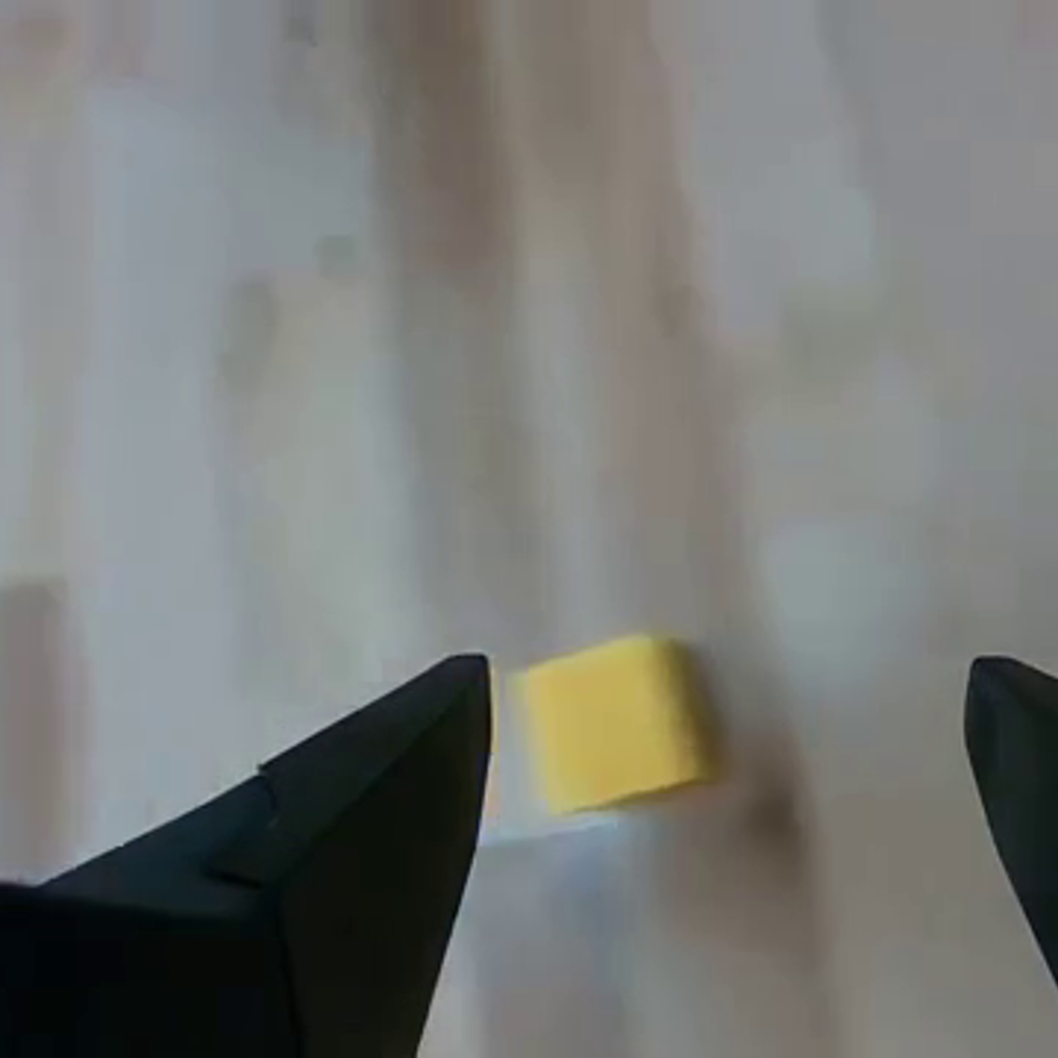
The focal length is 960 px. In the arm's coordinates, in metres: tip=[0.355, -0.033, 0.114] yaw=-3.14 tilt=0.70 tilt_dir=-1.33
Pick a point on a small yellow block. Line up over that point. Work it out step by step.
Small yellow block: pixel (603, 724)
Going straight down, the gripper lands at: (792, 780)
Offset right in the image: about -0.033 m
Offset up in the image: about 0.009 m
Image right, in the arm's axes = (cos(yaw), sin(yaw)) = (cos(-3.14), sin(-3.14)) = (-1.000, -0.002)
Image up, in the arm's axes = (-sin(yaw), cos(yaw)) = (0.002, -1.000)
Move = offset right * image right + offset up * image up = -0.033 * (-1.000, -0.002) + 0.009 * (0.002, -1.000) = (0.033, -0.009) m
Goal = tip + move = (0.355, -0.033) + (0.033, -0.009) = (0.388, -0.042) m
Length of the move = sqrt(0.033^2 + (-0.009)^2) = 0.034 m
Lined up before the move (within 0.02 m)? 0.034 >= 0.02, so no
